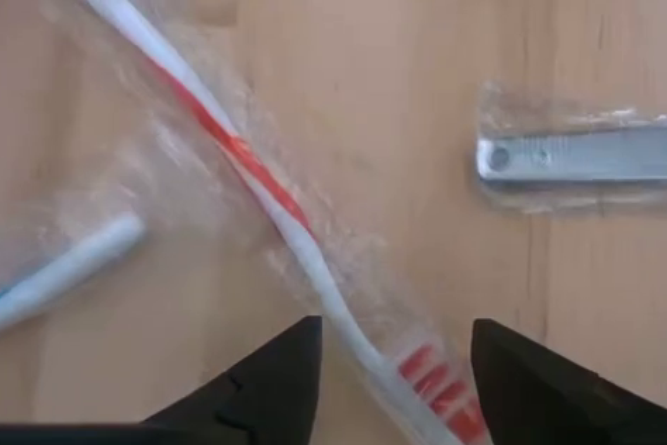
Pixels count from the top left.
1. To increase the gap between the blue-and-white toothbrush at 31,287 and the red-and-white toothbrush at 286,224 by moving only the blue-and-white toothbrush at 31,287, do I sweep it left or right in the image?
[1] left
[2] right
1
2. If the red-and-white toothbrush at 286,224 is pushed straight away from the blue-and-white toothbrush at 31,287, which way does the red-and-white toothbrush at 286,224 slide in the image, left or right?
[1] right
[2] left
1
